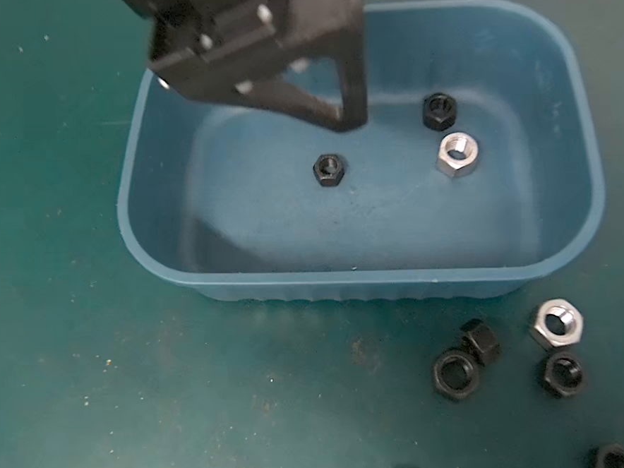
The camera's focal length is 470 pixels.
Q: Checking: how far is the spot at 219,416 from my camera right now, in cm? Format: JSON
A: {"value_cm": 26.8}
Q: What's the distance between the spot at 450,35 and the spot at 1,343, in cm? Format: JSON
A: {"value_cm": 34.2}
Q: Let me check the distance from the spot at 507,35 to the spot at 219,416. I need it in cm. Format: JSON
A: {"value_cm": 28.2}
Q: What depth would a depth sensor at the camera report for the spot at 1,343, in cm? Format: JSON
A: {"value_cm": 29.8}
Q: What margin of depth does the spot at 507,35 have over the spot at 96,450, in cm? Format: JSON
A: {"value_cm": 4.6}
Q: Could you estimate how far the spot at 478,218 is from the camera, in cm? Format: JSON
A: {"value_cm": 30.6}
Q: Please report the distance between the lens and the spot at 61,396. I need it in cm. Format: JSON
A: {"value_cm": 28.0}
